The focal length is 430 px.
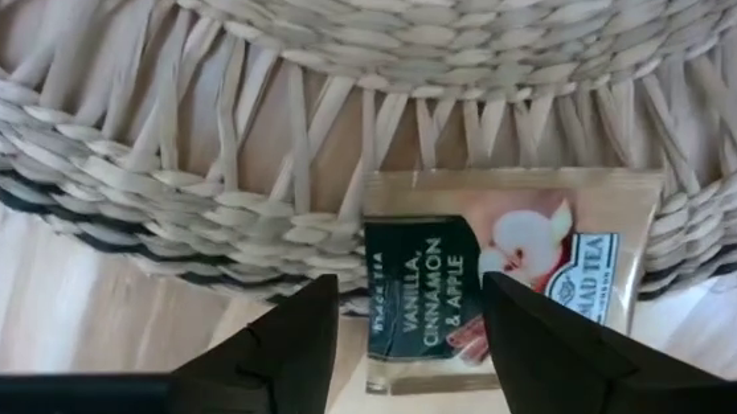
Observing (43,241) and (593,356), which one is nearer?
(593,356)

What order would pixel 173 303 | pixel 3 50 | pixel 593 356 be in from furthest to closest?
pixel 173 303 → pixel 3 50 → pixel 593 356

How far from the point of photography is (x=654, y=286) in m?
0.13

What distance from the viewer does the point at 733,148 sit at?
0.379 ft

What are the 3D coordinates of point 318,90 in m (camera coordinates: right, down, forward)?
(-0.012, -0.028, 0.104)

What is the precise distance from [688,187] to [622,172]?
0.03 meters

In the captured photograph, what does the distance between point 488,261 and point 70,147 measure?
106mm

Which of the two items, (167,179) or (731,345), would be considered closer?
(167,179)

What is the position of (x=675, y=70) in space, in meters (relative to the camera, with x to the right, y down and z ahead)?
(0.078, -0.035, 0.108)

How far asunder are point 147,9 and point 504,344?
0.11 m

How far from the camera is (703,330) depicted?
0.14 meters

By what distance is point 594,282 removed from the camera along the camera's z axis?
0.11 metres

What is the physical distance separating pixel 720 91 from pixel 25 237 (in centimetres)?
18.6

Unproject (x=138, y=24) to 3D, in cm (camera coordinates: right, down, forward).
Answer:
(-5.1, -4.1, 9.6)

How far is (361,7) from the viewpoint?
99mm

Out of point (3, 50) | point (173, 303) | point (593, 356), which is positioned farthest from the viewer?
point (173, 303)

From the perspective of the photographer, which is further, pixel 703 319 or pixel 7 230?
pixel 703 319

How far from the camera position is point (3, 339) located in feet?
0.40

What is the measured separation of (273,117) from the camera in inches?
4.13

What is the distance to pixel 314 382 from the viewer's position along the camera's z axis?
0.08 m

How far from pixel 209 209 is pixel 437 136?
0.06 metres

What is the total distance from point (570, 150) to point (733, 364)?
0.10m

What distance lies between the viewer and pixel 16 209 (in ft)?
0.35
